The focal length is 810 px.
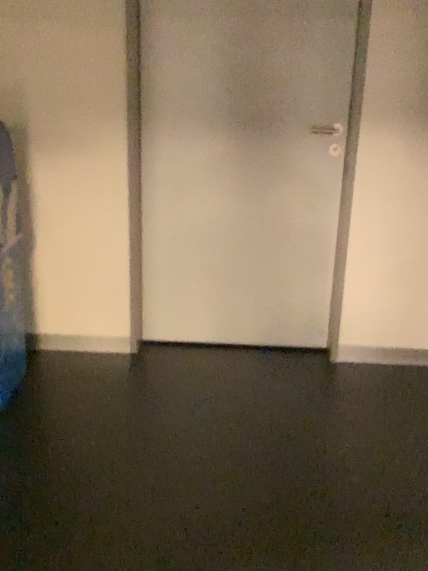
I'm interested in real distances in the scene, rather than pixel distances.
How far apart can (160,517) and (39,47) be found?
6.52 ft

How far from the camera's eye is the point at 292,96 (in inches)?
139

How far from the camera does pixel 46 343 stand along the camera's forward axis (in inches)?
150

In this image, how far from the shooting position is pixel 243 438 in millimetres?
3024

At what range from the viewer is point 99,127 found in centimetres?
346

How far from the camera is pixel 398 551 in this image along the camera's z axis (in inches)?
93.4

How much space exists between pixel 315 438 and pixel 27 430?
109cm

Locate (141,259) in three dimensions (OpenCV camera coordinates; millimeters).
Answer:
(-340, -118, 3800)

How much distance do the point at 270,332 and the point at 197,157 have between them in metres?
0.89

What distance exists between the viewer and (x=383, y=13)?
3.28 meters

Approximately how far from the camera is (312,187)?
3.64 metres

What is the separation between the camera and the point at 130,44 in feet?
11.4

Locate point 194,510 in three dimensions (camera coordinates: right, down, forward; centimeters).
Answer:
(-6, 72, 256)

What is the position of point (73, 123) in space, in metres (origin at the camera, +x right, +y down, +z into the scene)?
(-0.59, -0.68, 3.46)

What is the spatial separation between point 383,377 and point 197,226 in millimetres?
1073

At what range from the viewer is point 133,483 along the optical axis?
270 cm

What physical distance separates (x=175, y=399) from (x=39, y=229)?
3.28 ft
